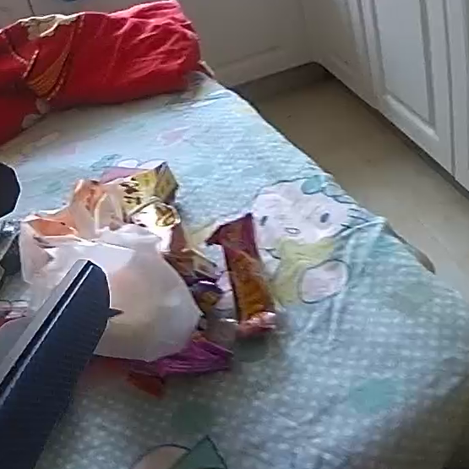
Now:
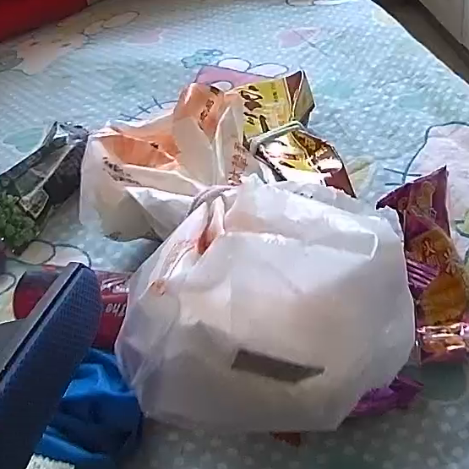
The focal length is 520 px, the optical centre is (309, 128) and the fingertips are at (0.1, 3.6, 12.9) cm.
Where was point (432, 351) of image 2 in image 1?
[241, 330]
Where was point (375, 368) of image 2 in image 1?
[163, 322]
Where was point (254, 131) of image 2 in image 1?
[131, 207]
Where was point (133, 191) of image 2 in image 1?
[50, 252]
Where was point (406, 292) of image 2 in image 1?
[172, 276]
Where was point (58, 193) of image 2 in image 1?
[11, 267]
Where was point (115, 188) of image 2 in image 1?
[41, 253]
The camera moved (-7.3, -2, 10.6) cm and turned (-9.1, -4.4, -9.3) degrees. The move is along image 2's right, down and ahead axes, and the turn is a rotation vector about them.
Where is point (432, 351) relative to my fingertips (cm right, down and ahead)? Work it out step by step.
In image 1: (241, 330)
Lens distortion: too large to triangulate
Estimated depth: about 16.9 cm
Right of the camera: about 4.3 cm
Down from the camera: about 8.0 cm
Offset = (right, down, depth) - fingertips = (4.3, 8.0, 16.9) - (0.1, 3.6, 12.9) = (4.2, 4.4, 4.0) cm
Would the fingertips close on that exact spot? no
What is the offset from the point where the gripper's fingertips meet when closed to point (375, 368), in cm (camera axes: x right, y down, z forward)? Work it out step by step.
In image 1: (163, 322)
Lens distortion: too large to triangulate
Estimated depth: about 11.3 cm
Right of the camera: about 1.6 cm
Down from the camera: about 5.7 cm
Offset = (right, down, depth) - fingertips = (1.6, 5.7, 11.3) - (0.1, 3.6, 12.9) = (1.5, 2.1, -1.6) cm
Would the fingertips close on that exact spot? maybe
